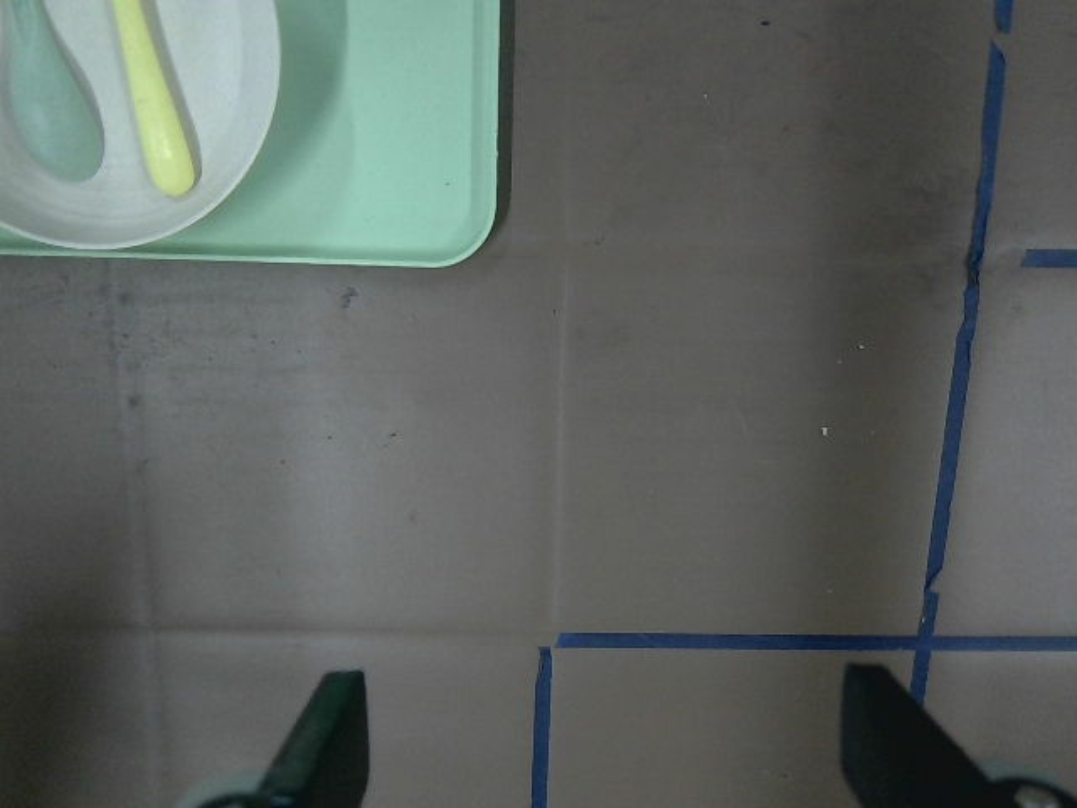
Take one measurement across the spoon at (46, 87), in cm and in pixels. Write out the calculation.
Real span ≈ 3.8 cm
Edge pixels: (12, 102), (78, 75)
Span in pixels = √((78 − 12)² + (102 − 75)²) = 71 px
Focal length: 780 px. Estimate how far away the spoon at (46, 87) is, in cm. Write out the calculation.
Depth = focal length × real span ÷ span in pixels = 780 × 3.8 ÷ 71 = 41.7 cm
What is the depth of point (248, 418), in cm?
44.6
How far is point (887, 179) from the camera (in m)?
0.42
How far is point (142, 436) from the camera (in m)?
0.45
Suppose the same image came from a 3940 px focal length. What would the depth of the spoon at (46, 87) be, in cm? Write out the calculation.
Depth = focal length × real span ÷ span in pixels = 3940 × 3.8 ÷ 71 = 210.9 cm
